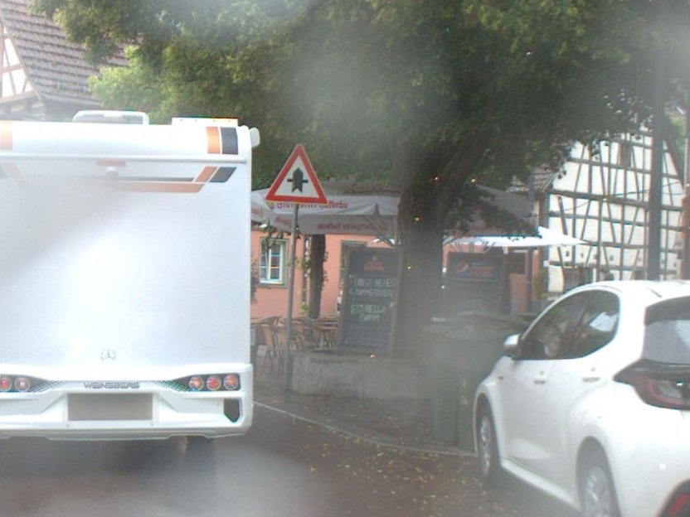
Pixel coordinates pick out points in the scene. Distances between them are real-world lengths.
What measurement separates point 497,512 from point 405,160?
9.40 m

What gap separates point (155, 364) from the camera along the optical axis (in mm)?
9967

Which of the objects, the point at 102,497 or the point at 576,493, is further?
the point at 102,497

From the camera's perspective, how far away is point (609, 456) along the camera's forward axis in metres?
7.11

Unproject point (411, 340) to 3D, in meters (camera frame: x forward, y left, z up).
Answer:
(17.18, -0.84, -0.99)

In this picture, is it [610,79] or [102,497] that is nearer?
[102,497]

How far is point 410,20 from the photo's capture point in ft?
43.9

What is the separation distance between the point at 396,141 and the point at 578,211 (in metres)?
31.6

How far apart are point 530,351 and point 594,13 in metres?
4.55

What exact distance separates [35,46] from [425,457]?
82.0 feet

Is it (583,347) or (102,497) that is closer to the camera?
(583,347)

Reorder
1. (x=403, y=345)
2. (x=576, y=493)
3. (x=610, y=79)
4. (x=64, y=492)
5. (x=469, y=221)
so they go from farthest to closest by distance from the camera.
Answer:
1. (x=469, y=221)
2. (x=403, y=345)
3. (x=610, y=79)
4. (x=64, y=492)
5. (x=576, y=493)

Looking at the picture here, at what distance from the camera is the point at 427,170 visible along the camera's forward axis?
1767cm

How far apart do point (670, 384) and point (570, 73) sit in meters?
8.41

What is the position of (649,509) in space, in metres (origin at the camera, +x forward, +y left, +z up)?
(6.98, -1.55, -1.22)

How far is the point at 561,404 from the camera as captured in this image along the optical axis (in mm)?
8315

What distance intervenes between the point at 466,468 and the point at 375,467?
0.71 m

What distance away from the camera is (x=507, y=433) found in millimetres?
9447

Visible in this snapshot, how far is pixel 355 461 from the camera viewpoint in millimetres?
10946

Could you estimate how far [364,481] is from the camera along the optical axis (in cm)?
1005

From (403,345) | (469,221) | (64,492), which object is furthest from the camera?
(469,221)

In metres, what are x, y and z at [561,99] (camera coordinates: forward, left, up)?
(15.57, -2.46, 1.74)

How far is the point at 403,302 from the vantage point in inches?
668
